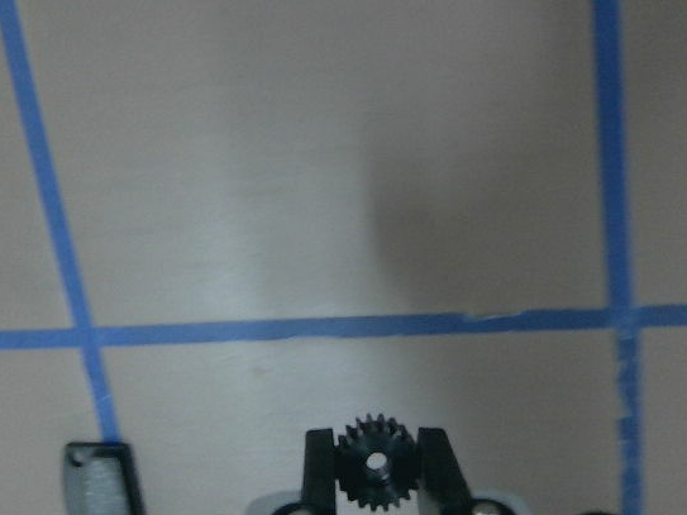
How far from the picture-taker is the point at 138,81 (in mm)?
244

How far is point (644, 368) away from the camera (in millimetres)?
250

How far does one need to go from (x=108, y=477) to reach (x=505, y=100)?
249 mm

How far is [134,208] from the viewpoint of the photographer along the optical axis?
0.258 m

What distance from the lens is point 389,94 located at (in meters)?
0.235

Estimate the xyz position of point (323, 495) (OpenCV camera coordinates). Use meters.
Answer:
(-0.004, 0.050, 0.124)

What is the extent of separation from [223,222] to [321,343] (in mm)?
69

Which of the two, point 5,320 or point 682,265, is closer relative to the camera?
point 682,265

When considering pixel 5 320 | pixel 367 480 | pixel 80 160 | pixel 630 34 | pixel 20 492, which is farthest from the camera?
pixel 20 492

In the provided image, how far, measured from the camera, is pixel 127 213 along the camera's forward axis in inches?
10.18

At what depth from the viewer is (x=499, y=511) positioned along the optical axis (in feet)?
0.377

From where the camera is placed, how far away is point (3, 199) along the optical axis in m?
0.263

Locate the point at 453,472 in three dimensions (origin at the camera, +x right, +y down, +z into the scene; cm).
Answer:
(2.4, 4.7, 12.9)

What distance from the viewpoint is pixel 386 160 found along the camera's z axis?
0.791ft

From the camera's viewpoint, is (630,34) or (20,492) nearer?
(630,34)

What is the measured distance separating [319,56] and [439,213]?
0.263 ft

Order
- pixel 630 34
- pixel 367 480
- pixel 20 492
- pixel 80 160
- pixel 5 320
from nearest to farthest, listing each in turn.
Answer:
pixel 367 480
pixel 630 34
pixel 80 160
pixel 5 320
pixel 20 492

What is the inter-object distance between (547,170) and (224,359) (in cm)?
16.3

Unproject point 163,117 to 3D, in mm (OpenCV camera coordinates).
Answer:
(-76, -60, 247)

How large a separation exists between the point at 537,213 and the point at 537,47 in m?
0.064

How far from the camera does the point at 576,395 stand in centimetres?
25.6

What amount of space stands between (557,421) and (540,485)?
0.106ft
